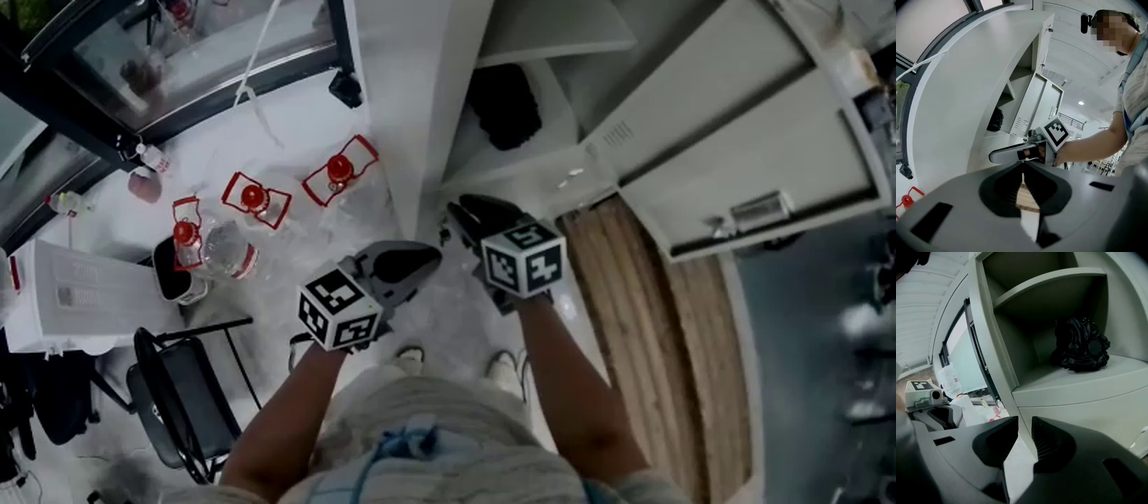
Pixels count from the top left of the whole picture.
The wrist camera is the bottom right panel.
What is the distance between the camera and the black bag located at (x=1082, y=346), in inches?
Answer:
Roughly 3.1 inches from the viewpoint.
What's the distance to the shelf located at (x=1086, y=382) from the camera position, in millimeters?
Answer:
I'd say 70 millimeters.
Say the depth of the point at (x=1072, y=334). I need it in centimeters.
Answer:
The depth is 8.5 centimeters.
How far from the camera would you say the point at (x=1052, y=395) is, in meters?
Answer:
I'd estimate 0.093 meters.
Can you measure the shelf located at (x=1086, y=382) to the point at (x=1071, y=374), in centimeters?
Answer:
About 4.5 centimeters, straight-line.
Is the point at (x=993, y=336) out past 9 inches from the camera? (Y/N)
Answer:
N
